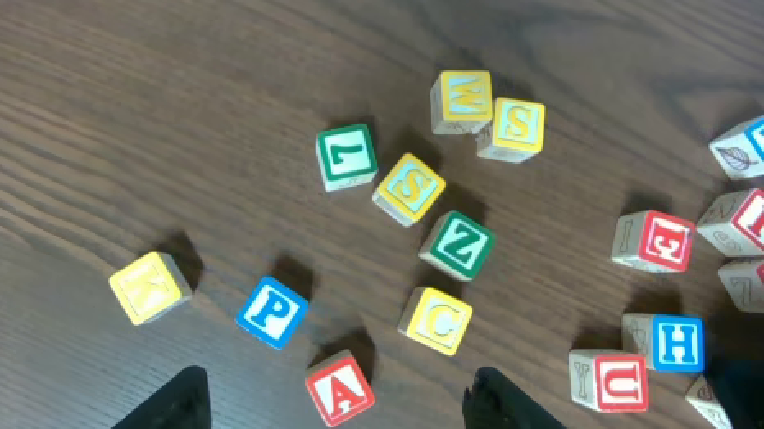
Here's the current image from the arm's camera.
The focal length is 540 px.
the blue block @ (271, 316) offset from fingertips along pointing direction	17 centimeters
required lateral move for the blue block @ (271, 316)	Left
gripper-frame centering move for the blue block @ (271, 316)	3 centimeters left, 11 centimeters down
